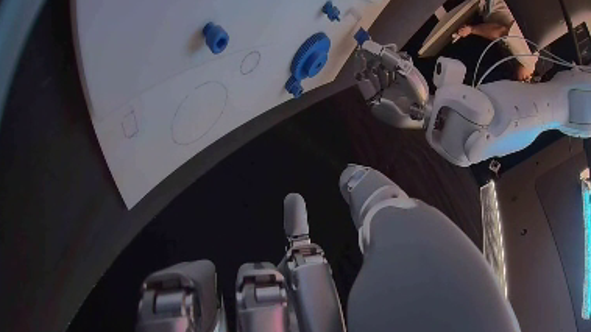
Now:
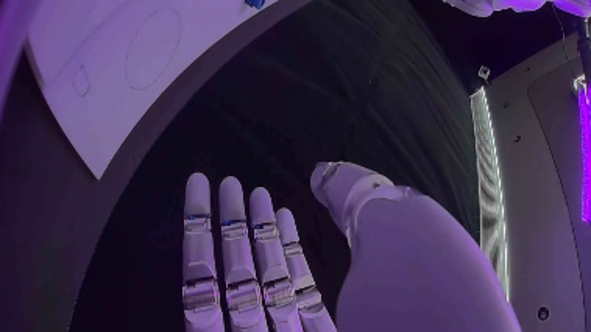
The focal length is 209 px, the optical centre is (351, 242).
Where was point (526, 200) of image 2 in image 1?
[530, 294]
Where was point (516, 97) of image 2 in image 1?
[525, 191]
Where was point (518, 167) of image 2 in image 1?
[524, 261]
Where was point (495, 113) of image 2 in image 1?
[503, 206]
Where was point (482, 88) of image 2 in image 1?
[492, 180]
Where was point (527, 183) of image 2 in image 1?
[532, 276]
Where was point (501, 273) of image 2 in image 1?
out of view
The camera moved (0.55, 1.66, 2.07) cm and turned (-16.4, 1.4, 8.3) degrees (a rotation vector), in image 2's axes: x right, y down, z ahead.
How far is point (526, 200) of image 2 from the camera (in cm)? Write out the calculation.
In image 1: (530, 294)
Lens distortion: too large to triangulate
Depth ≈ 148.6 cm
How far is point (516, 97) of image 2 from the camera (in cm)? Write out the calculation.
In image 1: (525, 191)
Lens distortion: too large to triangulate
Depth ≈ 180.3 cm
